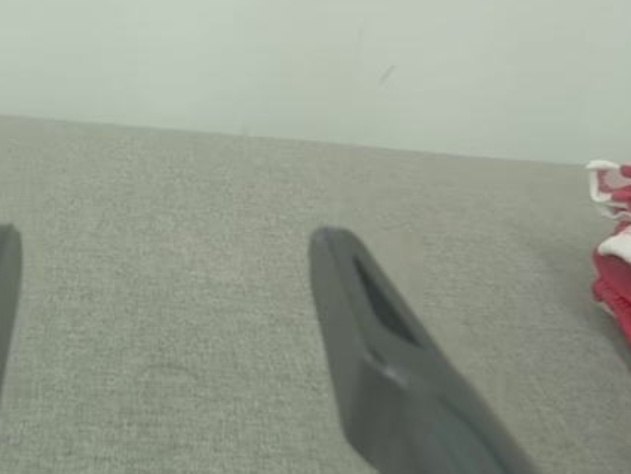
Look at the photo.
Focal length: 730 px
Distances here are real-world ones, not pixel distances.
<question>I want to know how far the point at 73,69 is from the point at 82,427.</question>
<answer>44.9 cm</answer>
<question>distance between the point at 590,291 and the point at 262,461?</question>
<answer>20.6 cm</answer>
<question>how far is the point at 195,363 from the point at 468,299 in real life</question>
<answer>13.9 cm</answer>
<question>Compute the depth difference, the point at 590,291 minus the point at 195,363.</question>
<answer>11.1 cm</answer>
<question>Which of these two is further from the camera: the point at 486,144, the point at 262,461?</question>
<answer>the point at 486,144</answer>
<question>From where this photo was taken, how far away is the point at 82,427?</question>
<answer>23.2 cm</answer>
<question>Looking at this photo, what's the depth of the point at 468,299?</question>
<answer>34.8 cm</answer>
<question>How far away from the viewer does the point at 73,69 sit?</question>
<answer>60.2 cm</answer>
